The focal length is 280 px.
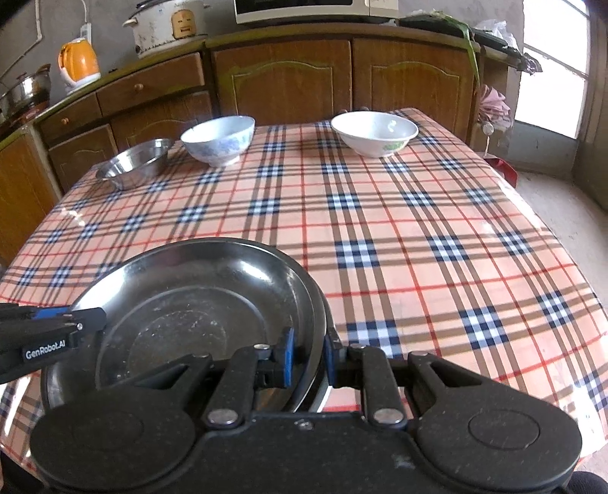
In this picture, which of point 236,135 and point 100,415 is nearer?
point 100,415

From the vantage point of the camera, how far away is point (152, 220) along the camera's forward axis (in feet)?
1.166

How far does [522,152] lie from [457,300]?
1.805 m

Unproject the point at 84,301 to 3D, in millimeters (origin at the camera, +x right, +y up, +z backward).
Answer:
(-173, -27, -172)

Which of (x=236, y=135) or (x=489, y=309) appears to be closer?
(x=489, y=309)

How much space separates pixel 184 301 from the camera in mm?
203

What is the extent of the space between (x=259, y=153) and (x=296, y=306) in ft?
1.279

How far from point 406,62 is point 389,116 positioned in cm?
30.1

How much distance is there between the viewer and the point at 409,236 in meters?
0.291

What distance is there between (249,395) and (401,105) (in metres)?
0.821

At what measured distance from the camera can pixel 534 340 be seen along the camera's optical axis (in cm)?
18.6

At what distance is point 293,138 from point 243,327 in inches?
17.24

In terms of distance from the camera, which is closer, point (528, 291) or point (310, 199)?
point (528, 291)

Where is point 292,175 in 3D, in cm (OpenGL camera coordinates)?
(-1.8, 13.6, -40.9)

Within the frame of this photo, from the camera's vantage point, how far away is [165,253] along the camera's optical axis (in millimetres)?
212

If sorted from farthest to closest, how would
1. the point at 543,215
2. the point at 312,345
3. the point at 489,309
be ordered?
the point at 543,215, the point at 489,309, the point at 312,345

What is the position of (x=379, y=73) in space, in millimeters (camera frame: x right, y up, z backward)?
(200, 513, -609)

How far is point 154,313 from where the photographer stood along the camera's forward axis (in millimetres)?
196

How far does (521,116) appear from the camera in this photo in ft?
3.813

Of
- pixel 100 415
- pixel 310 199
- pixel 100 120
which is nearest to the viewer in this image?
pixel 100 415

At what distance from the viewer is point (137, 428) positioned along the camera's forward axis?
46mm

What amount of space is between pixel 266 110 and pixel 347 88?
229mm

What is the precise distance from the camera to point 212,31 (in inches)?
32.19
